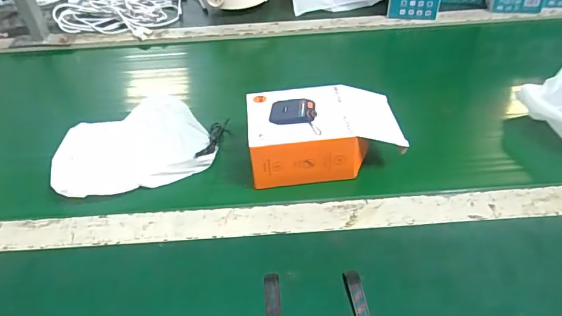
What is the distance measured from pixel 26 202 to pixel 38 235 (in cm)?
25.8

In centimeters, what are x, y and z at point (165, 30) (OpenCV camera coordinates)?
(-21.0, -23.4, 78.3)

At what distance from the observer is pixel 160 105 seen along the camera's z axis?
55.7 cm

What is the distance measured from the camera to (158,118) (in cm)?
55.6

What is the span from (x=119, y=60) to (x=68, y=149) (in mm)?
411

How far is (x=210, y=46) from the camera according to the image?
84.5 centimetres

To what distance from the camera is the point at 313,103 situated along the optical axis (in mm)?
483

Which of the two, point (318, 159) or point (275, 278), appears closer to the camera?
point (275, 278)

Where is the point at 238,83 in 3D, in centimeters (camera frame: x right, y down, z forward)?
(-8.9, -15.5, 89.2)

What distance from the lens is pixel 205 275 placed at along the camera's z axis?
1.274 feet

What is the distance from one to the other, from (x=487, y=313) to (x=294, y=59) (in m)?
0.629

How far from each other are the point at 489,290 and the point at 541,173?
24.4 cm

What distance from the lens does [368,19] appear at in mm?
778

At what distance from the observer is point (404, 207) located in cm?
43.2

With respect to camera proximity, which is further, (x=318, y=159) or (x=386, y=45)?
(x=386, y=45)

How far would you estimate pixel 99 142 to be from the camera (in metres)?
0.527

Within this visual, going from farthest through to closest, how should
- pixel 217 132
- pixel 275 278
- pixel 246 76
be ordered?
pixel 246 76, pixel 217 132, pixel 275 278

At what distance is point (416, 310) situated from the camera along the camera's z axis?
1.154 feet

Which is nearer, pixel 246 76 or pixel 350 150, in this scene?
pixel 350 150

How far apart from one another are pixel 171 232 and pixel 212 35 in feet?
1.491

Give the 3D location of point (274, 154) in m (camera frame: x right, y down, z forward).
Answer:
(-0.006, -0.004, 0.444)

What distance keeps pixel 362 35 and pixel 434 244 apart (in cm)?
51.5

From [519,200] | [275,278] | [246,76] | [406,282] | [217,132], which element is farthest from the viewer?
[246,76]
